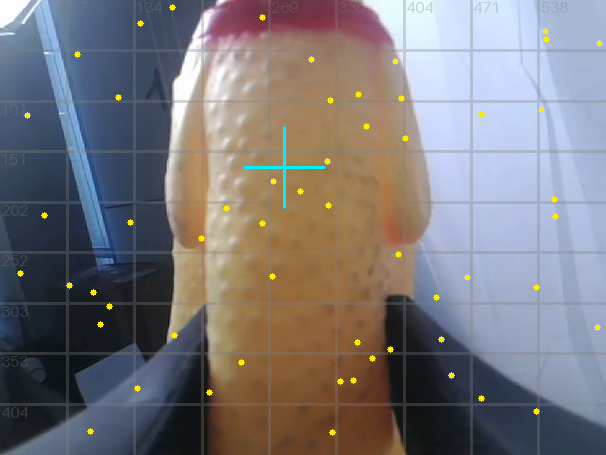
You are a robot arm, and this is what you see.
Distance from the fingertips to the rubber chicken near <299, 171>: 5 cm.
